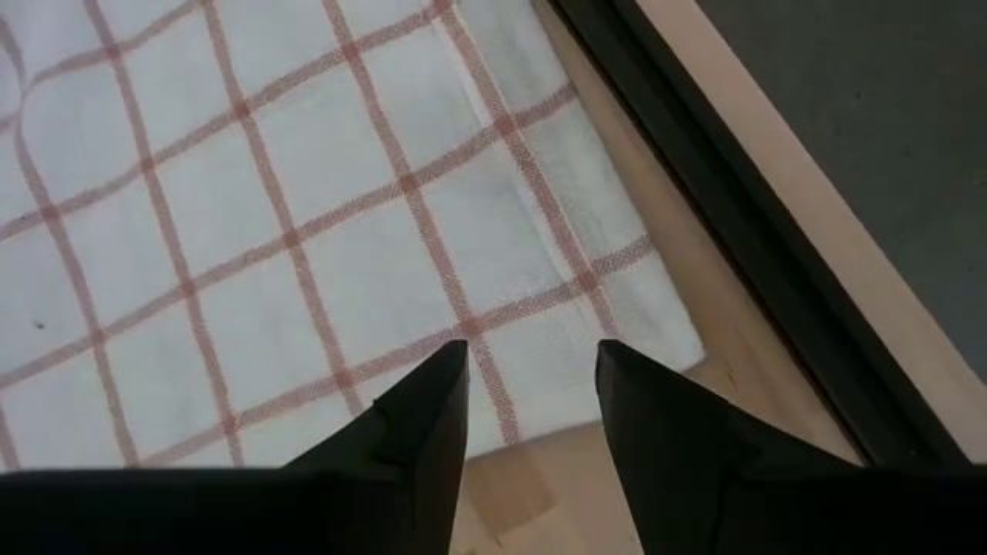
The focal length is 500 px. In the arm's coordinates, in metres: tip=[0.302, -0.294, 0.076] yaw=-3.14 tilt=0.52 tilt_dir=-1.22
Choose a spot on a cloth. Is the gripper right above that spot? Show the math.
Cloth: pixel (313, 191)
Where the gripper would land: (559, 354)
Error right in the image ≈ -0.108 m
Error up in the image ≈ 0.071 m
Image right, in the arm's axes = (cos(yaw), sin(yaw)) = (cos(-3.14), sin(-3.14)) = (-1.000, -0.002)
Image up, in the arm's axes = (-sin(yaw), cos(yaw)) = (0.002, -1.000)
Move = error right * image right + error up * image up = -0.108 * (-1.000, -0.002) + 0.071 * (0.002, -1.000) = (0.108, -0.071) m
Target = tip + move = (0.302, -0.294) + (0.108, -0.071) = (0.410, -0.365) m
Distance to move = sqrt(0.108^2 + (-0.071)^2) = 0.129 m
Lined up (within 0.02 m)? 0.129 >= 0.02, so no
